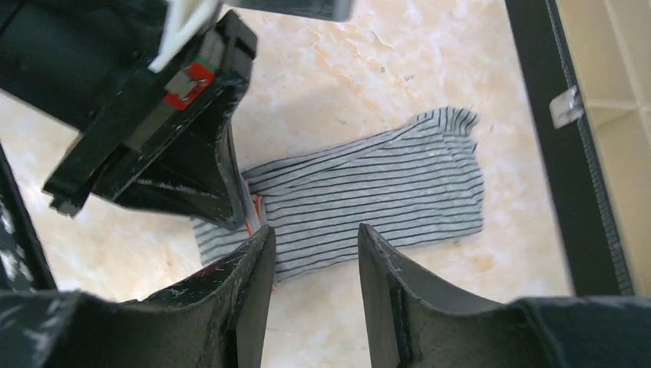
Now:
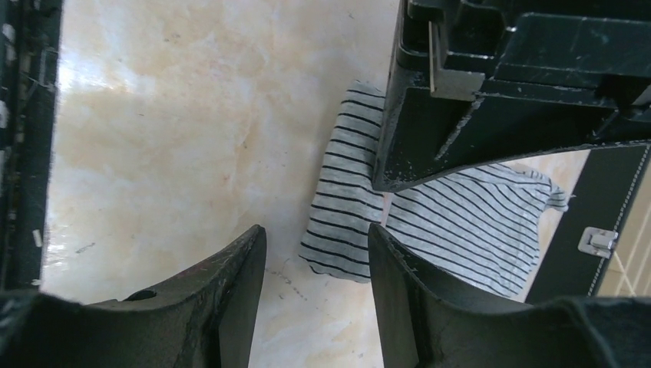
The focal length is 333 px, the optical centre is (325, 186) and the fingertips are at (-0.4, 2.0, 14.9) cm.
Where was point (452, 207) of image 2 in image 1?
[333, 197]
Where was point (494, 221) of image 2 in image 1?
[403, 178]
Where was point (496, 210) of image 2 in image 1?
[395, 170]
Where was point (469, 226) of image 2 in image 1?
[370, 199]
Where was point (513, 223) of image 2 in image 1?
[425, 167]
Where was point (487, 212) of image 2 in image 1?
[385, 177]
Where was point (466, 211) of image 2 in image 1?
[355, 191]
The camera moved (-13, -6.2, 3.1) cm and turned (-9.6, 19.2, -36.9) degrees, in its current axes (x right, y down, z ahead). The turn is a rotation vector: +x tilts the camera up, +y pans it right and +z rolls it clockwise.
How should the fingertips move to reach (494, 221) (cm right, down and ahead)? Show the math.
Match in image 1: (403, 178)
Lens distortion: small
Corrected for the turn = (403, 178) rotated by (9.6, -19.2, 36.9) degrees = (304, 139)
Shift in x = 304 − 494 = -190 px
Pixels from centre = 304 − 325 = -21 px
Depth = (focal length × move right − pixels from centre × move ahead) ÷ shift = (333 × (-13) − (-21) × 3.1) ÷ (-190) = (-4329 − (-65.1)) ÷ (-190) = -4263.9 ÷ (-190) = 22.4 cm
Right of the camera = (x − centre x) × depth ÷ focal length = (494 − 325) × 22.4 ÷ 333 = 11.4 cm
Down from the camera = (y − centre y) × depth ÷ focal length = (221 − 186) × 22.4 ÷ 333 = 2.4 cm
From the fingertips = (right, down, depth) − fingertips = (11.4, 2.4, 22.4) − (-0.4, 2.0, 14.9) = (11.8, 0.4, 7.5) cm
Would closing now pinch that exact spot? no
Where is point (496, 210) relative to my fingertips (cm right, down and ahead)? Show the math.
Match in image 1: (395, 170)
Lens distortion: small
Corrected for the turn = (395, 170) rotated by (9.6, -19.2, 36.9) degrees = (303, 128)
Shift in x = 303 − 496 = -193 px
Pixels from centre = 303 − 325 = -22 px
Depth = (focal length × move right − pixels from centre × move ahead) ÷ shift = (333 × (-13) − (-22) × 3.1) ÷ (-193) = (-4329 − (-68.2)) ÷ (-193) = -4260.8 ÷ (-193) = 22.1 cm
Right of the camera = (x − centre x) × depth ÷ focal length = (496 − 325) × 22.1 ÷ 333 = 11.3 cm
Down from the camera = (y − centre y) × depth ÷ focal length = (210 − 186) × 22.1 ÷ 333 = 1.6 cm
From the fingertips = (right, down, depth) − fingertips = (11.3, 1.6, 22.1) − (-0.4, 2.0, 14.9) = (11.7, -0.4, 7.2) cm
Would closing now pinch that exact spot? no
